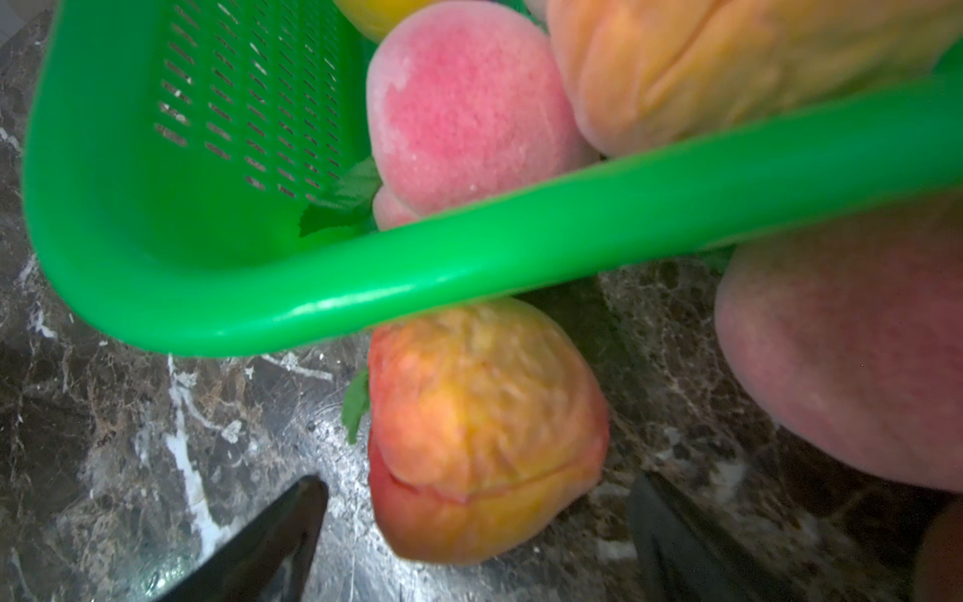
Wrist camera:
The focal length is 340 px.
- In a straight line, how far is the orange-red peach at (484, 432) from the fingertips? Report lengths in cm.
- That's about 3.3 centimetres.
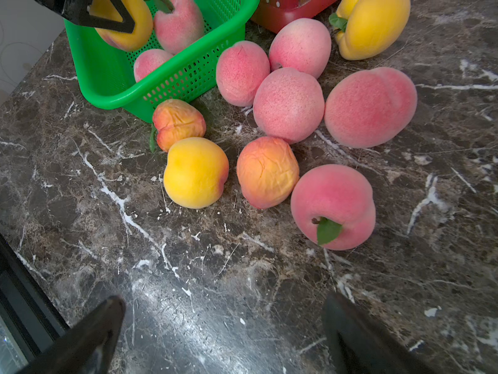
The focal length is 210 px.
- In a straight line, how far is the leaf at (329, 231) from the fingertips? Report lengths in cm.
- That's about 12.0 centimetres.
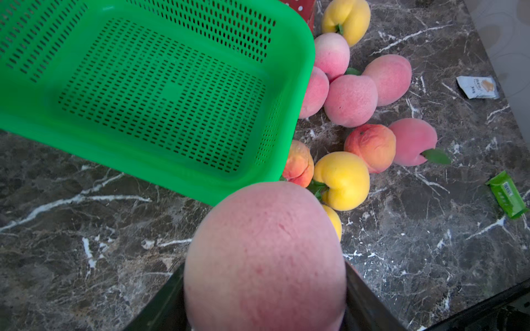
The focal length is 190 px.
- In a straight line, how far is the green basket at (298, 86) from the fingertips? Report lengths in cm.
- That's about 20.6 centimetres.
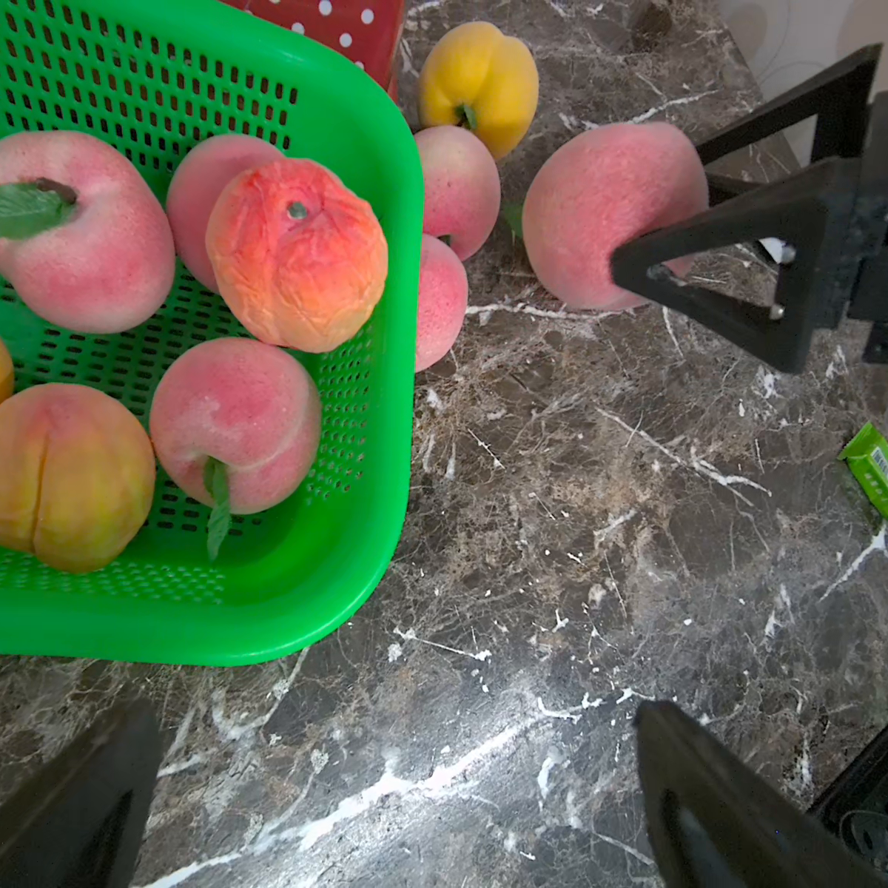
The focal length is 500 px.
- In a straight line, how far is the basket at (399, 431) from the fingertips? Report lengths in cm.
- That's about 12.6 centimetres.
